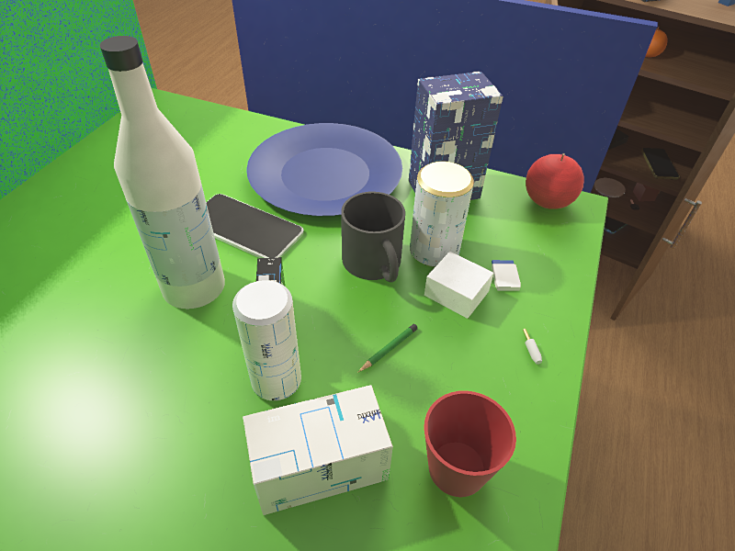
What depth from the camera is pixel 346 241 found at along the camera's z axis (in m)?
0.67

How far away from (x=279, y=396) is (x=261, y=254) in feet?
0.70

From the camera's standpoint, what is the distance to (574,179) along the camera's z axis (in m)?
0.74

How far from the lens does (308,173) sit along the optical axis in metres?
0.83

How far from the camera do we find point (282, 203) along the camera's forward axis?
2.511 feet

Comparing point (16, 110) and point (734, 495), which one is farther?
point (734, 495)

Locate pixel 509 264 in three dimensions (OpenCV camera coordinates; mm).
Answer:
(183, -15, 708)

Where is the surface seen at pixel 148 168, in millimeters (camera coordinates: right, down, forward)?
(-204, -100, 512)

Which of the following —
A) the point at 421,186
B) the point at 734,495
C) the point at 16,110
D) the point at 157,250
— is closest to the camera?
the point at 157,250

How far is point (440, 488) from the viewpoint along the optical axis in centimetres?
50.8

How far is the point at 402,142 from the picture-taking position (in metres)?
1.28

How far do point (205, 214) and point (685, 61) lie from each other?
4.594 feet

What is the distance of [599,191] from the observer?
1.75m

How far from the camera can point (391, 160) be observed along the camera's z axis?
842 millimetres

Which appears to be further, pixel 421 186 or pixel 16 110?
pixel 16 110

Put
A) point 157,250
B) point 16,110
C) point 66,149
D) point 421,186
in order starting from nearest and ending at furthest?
point 157,250
point 421,186
point 16,110
point 66,149

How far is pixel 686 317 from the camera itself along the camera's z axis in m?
1.62

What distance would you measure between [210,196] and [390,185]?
26.0 cm

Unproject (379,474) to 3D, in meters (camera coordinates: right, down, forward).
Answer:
(0.011, 0.181, 0.501)

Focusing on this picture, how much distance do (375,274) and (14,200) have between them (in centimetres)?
53.0

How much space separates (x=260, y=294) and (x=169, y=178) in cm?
14.6

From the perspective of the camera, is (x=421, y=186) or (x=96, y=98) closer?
(x=421, y=186)

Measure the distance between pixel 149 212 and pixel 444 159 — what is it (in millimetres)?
382
